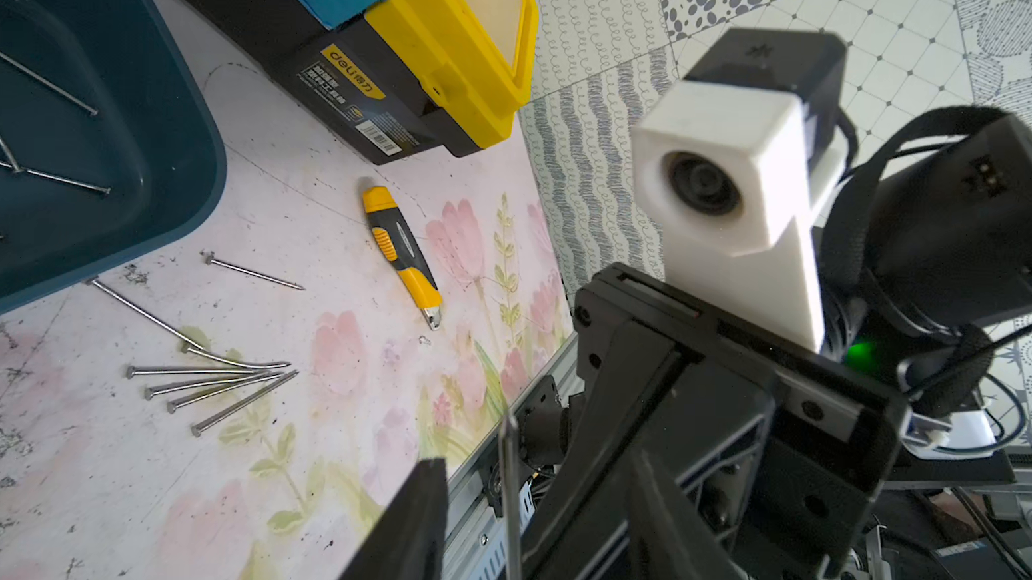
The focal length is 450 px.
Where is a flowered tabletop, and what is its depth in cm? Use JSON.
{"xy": [112, 496], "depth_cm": 24.4}
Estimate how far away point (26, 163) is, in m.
0.237
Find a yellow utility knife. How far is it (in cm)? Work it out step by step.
Pixel: (402, 248)
Opposite edges: (368, 188), (439, 324)
Apparent span = sqrt((439 - 368)^2 + (324 - 188)^2) = 153 px
True span: about 15.7 cm
Depth = focal length * true span / apparent span = 450 * 15.7 / 153 = 46.2 cm
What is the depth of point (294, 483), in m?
0.330
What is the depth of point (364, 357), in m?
0.403
